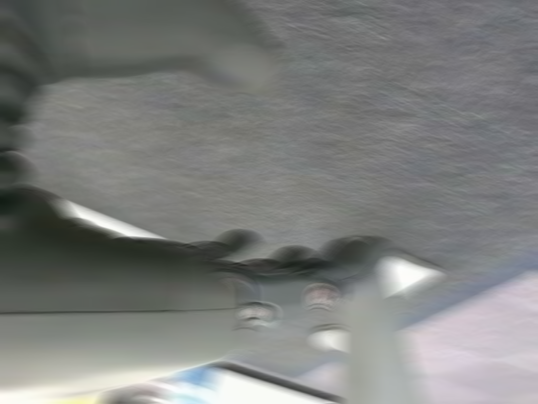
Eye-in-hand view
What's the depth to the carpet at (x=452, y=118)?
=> About 76.8 centimeters.
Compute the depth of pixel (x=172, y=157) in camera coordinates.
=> About 105.5 centimeters.
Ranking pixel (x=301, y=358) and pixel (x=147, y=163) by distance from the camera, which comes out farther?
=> Pixel (x=301, y=358).
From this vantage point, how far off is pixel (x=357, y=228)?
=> About 111.8 centimeters.
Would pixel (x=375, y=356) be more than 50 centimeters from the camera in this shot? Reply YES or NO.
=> YES.
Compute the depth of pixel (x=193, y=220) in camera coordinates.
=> About 127.1 centimeters.
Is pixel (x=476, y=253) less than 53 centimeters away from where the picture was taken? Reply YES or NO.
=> NO.
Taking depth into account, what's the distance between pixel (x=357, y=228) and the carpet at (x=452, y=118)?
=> About 45.6 centimeters.
